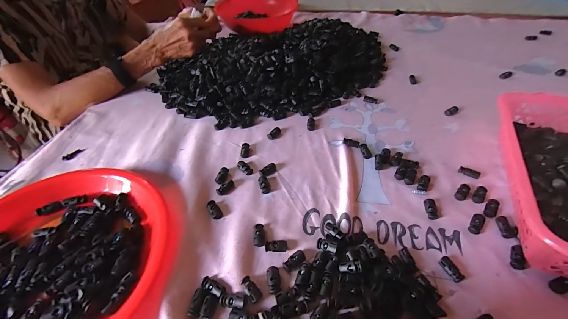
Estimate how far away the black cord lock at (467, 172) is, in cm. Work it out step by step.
Edge pixels: (458, 168), (480, 176)
Actual size ≈ 3.5 cm
Size in pixels = sqrt((480 - 458)^2 + (176 - 168)^2) = 23 px
Focal length ≈ 260 px
Distance from the camera = focal length * actual size / size in pixels = 260 * 3.5 / 23 = 39.6 cm
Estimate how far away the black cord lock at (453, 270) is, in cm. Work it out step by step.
Edge pixels: (441, 257), (461, 281)
Actual size ≈ 3.5 cm
Size in pixels = sqrt((461 - 441)^2 + (281 - 257)^2) = 31 px
Distance from the camera = focal length * actual size / size in pixels = 260 * 3.5 / 31 = 29.4 cm
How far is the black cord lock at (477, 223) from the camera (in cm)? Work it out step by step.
Edge pixels: (480, 213), (472, 233)
Actual size ≈ 2.8 cm
Size in pixels = sqrt((480 - 472)^2 + (233 - 213)^2) = 22 px
Distance from the camera = focal length * actual size / size in pixels = 260 * 2.8 / 22 = 33.1 cm
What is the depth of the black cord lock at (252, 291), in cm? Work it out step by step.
Edge pixels: (243, 277), (259, 301)
Actual size ≈ 3.1 cm
Size in pixels = sqrt((259 - 243)^2 + (301 - 277)^2) = 29 px
Distance from the camera = focal length * actual size / size in pixels = 260 * 3.1 / 29 = 27.8 cm
